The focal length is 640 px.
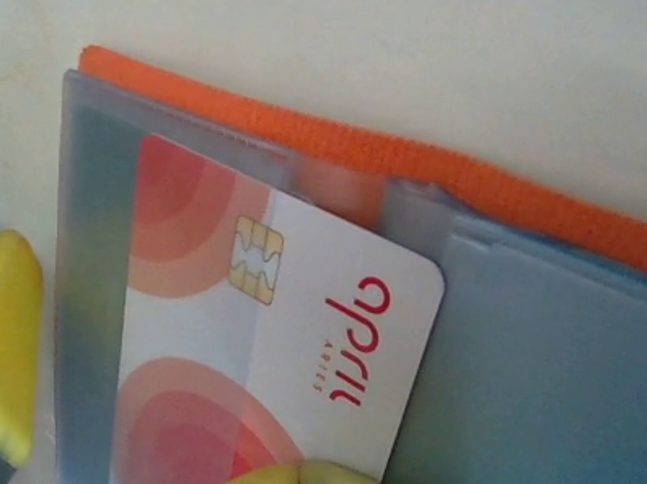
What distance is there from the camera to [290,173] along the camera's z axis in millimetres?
89

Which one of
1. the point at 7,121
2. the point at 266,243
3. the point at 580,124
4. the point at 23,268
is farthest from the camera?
the point at 7,121

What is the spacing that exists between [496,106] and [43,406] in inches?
5.33

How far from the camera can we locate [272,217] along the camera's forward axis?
0.300 ft

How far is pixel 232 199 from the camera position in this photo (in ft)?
0.314

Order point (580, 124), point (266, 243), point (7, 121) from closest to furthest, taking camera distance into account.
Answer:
point (580, 124) < point (266, 243) < point (7, 121)

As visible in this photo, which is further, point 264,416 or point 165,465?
point 165,465

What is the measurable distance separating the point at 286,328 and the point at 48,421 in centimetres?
9.7

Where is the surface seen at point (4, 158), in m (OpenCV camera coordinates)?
(-0.074, -0.019, 0.145)

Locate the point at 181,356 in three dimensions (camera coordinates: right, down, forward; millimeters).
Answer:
(-25, 20, 110)

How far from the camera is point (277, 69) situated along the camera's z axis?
0.094 m

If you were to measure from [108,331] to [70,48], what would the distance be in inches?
2.19

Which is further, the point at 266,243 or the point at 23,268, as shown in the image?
the point at 23,268

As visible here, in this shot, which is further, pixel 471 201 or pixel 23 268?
pixel 23 268

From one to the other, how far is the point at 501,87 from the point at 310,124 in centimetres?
2.6

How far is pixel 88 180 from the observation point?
0.121m

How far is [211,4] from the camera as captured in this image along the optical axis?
9.9cm

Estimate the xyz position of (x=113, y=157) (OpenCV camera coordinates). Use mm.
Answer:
(-38, -15, 114)

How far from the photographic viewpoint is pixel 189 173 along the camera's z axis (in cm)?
10.1

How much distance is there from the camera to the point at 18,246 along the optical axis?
0.115 m

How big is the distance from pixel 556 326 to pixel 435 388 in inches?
0.68

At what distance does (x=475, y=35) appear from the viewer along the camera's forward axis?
77mm

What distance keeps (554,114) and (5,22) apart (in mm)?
116
